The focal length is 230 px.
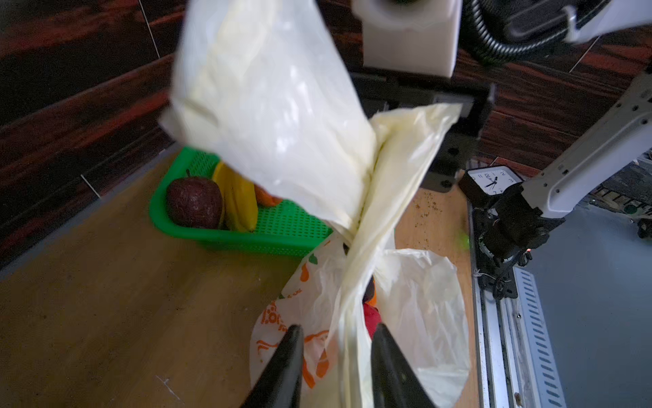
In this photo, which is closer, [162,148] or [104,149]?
[104,149]

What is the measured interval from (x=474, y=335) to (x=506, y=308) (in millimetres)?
92

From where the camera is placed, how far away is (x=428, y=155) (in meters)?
0.087

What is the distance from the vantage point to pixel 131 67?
413 mm

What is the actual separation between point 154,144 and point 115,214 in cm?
17.3

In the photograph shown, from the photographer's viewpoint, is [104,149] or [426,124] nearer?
[426,124]

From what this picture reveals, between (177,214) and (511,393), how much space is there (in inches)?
21.62

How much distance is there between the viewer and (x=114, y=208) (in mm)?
417

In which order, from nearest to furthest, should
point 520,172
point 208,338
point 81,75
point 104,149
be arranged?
point 208,338 < point 81,75 < point 104,149 < point 520,172

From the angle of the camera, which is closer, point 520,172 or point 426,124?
point 426,124

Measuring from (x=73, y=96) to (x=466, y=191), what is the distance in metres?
0.788

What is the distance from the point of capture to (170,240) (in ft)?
1.308

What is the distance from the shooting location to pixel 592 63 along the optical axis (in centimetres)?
47.6

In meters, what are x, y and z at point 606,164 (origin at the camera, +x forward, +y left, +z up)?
(0.302, -0.358, 0.055)

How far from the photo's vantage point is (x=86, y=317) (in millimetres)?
317

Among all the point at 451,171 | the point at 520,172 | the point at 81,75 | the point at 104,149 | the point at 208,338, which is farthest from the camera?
the point at 520,172

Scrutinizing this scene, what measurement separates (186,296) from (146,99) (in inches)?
15.00

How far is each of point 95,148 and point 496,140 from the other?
0.906 meters

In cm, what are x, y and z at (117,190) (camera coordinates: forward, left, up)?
(45.5, 43.7, 3.2)

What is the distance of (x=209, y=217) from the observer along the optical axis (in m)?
0.336

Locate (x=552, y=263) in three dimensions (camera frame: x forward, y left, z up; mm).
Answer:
(502, -475, -113)

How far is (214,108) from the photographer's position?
0.041 metres

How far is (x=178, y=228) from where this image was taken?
12.23 inches
